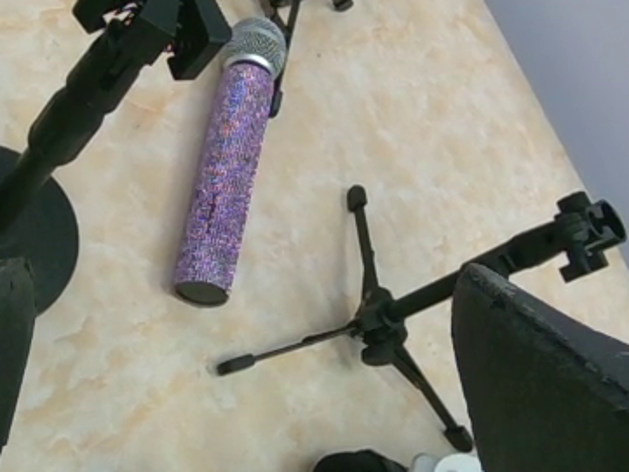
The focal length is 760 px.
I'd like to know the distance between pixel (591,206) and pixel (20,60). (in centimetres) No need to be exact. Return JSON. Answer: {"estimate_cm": 37}
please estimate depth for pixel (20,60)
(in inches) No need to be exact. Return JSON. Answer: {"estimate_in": 19}
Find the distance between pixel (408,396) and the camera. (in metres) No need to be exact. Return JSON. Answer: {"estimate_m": 0.57}
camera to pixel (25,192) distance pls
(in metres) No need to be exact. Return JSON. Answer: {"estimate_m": 0.36}
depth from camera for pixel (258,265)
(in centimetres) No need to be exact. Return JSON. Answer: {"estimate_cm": 53}
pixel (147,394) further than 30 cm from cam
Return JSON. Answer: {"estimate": true}
